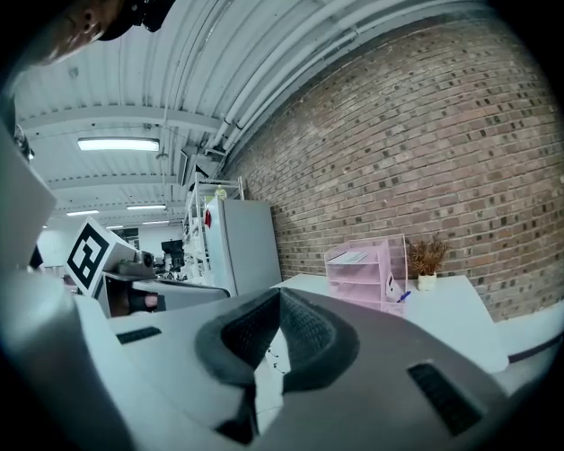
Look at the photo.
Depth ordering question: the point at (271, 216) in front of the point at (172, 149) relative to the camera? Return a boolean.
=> True
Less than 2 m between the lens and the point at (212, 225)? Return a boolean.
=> True
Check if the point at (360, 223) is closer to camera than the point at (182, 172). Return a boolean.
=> True
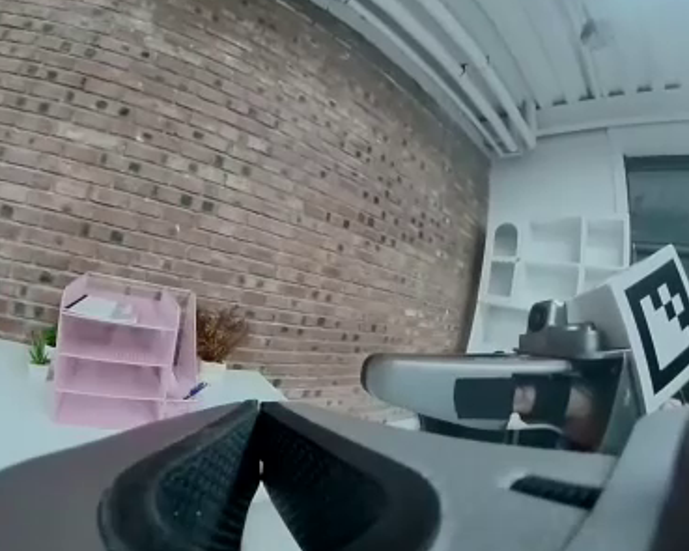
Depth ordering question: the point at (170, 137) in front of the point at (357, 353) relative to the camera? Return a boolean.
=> True
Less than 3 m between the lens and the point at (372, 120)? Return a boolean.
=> True
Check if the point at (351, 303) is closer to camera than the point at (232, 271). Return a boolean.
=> False
